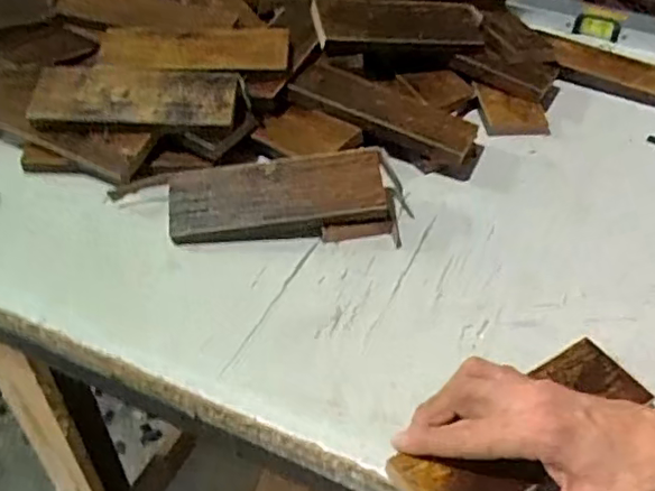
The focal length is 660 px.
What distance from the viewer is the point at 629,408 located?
1.173ft

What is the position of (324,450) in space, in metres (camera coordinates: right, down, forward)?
(-0.002, 0.128, 0.415)

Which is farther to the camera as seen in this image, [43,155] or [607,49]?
[607,49]

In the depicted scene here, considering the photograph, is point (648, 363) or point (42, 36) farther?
point (42, 36)

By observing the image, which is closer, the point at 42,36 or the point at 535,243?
the point at 535,243

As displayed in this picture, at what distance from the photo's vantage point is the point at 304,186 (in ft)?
1.771

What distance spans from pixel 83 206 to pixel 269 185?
0.554 ft

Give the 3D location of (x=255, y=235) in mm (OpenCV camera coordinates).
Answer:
(-59, -8, 538)

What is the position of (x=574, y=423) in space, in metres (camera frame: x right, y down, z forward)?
(0.129, 0.093, 0.345)

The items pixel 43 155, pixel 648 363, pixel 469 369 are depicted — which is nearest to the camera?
pixel 469 369

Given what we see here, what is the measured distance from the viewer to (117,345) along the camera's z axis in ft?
1.536

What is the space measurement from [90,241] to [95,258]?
23 mm

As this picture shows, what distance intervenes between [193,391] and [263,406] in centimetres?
4.9

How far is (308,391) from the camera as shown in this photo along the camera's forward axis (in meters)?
0.443

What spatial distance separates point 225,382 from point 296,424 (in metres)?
0.058

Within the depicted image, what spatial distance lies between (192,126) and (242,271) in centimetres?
14.4

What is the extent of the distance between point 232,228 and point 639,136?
43.2cm

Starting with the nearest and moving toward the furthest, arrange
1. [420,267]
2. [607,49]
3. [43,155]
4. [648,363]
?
[648,363] < [420,267] < [43,155] < [607,49]

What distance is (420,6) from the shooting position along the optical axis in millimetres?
732

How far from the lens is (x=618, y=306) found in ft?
1.651

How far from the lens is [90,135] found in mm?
589

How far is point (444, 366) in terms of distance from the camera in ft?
1.509

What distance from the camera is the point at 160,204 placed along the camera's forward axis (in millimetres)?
560
